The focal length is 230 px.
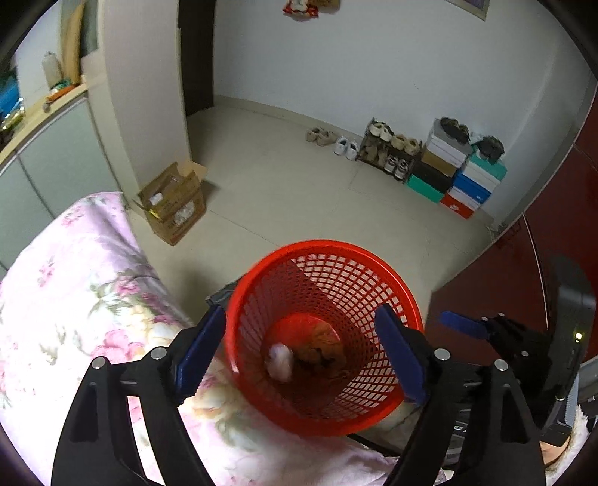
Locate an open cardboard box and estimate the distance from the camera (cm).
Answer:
(172,202), 83.8 cm

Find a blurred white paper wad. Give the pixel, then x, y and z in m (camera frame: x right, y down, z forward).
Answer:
(279, 360), at (-0.025, 0.153, 0.288)

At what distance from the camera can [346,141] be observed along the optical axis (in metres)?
1.541

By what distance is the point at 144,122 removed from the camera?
2.069 ft

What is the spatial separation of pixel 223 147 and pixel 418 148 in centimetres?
133.6

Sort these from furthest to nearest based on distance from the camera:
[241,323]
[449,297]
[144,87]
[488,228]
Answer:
[488,228] > [449,297] > [144,87] > [241,323]

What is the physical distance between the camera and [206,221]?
106.8 centimetres

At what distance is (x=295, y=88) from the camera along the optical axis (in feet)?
5.033

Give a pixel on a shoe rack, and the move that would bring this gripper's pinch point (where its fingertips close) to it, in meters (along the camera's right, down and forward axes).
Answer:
(388,149), offset (0.620, -0.714, 1.260)

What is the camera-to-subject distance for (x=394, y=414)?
26.95 inches

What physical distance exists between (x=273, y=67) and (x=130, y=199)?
4.834 feet

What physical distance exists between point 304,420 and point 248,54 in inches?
86.66

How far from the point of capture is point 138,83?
0.495m

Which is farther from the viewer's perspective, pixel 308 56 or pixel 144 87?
pixel 308 56

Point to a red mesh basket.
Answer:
[373,269]

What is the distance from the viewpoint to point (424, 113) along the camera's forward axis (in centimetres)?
123.1

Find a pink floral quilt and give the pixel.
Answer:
[75,299]

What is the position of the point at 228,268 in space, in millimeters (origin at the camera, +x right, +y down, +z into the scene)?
(-300, 87, 953)

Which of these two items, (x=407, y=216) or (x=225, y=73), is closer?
(x=407, y=216)

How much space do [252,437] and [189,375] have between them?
115 mm

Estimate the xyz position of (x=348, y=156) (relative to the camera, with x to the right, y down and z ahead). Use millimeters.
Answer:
(359, -662, 1533)

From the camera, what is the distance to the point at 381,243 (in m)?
1.161
